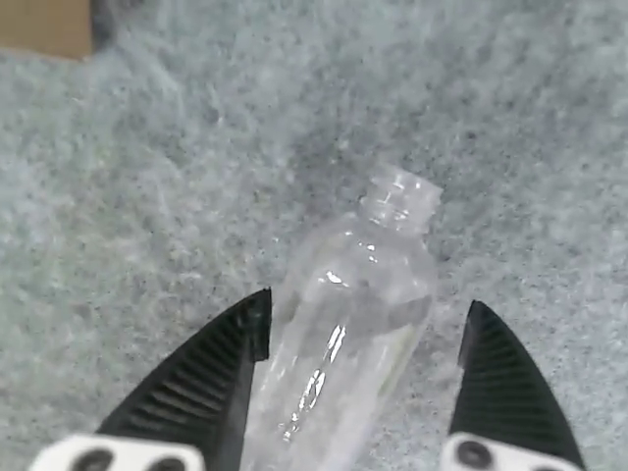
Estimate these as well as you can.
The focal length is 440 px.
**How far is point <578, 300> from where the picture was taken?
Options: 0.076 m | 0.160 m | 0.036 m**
0.160 m

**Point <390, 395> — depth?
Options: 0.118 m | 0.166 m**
0.166 m

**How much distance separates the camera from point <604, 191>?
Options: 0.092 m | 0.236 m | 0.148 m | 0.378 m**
0.148 m

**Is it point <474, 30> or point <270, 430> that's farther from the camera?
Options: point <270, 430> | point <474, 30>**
point <270, 430>

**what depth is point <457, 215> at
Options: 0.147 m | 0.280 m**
0.147 m

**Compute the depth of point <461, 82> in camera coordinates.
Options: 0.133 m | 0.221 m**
0.133 m

